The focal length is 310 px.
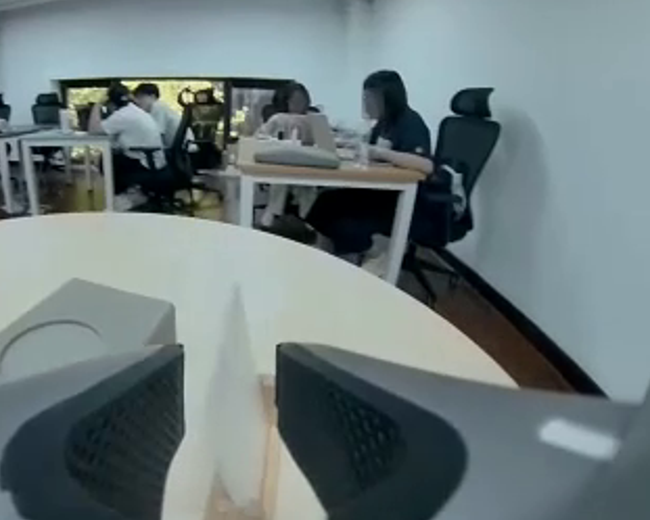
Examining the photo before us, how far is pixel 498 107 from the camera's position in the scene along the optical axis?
1.676m

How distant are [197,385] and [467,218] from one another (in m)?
1.709

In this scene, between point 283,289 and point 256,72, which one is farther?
point 256,72

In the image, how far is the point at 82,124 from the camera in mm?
1711

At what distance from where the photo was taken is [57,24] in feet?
7.078

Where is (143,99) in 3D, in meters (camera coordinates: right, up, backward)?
(-1.384, 1.250, -1.966)

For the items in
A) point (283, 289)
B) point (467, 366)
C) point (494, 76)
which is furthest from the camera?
point (494, 76)

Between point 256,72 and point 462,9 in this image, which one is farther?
point 256,72

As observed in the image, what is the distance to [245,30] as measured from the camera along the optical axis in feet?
9.454

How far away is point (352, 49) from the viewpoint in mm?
3142

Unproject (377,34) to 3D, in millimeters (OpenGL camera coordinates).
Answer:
(699, 2296, -2895)

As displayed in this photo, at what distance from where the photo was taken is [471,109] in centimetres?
163.2

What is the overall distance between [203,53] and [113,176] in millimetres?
2076

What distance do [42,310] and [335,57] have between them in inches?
154.57

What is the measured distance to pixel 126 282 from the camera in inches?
14.13

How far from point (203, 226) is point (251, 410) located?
1.197ft

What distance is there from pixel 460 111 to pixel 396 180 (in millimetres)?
819

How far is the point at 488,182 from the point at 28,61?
5.062 metres

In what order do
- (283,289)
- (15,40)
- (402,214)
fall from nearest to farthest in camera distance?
(283,289)
(402,214)
(15,40)

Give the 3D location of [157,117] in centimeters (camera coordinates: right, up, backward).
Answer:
(-129.9, 112.1, -209.2)

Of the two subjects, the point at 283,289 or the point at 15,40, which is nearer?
the point at 283,289

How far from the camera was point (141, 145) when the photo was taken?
6.015 ft

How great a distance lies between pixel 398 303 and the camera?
45.1 centimetres
